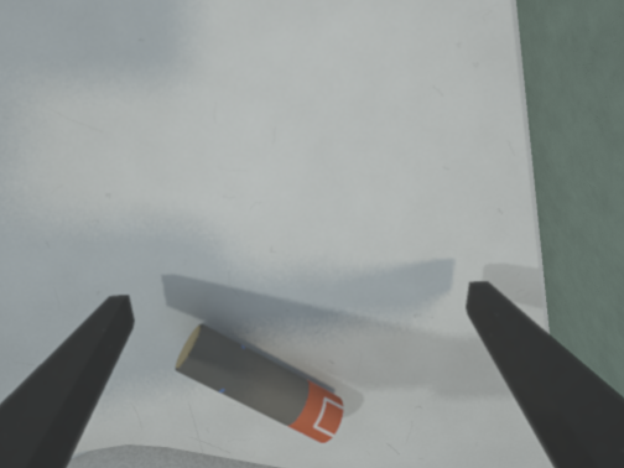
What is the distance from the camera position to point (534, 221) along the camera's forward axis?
0.124 metres

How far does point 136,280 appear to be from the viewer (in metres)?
0.128

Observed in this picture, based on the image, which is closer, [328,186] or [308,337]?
[328,186]

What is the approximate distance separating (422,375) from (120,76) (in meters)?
0.122

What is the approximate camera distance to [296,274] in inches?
5.07

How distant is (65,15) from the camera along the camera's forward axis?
3.84 inches

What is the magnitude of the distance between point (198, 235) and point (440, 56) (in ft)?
0.248

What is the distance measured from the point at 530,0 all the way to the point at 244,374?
893 millimetres

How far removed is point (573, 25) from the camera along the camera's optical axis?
68.5 cm

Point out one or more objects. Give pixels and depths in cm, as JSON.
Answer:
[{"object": "battery", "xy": [260, 384], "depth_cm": 12.9}]

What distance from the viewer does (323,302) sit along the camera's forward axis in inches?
5.24

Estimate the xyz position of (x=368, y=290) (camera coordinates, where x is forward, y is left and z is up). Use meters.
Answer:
(0.132, -0.016, -0.016)

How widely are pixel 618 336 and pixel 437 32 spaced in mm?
932

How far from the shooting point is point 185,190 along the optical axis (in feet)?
0.382

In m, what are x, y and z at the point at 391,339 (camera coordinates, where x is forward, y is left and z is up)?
(0.140, -0.024, -0.032)

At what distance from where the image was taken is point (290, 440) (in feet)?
0.515

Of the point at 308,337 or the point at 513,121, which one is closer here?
the point at 513,121
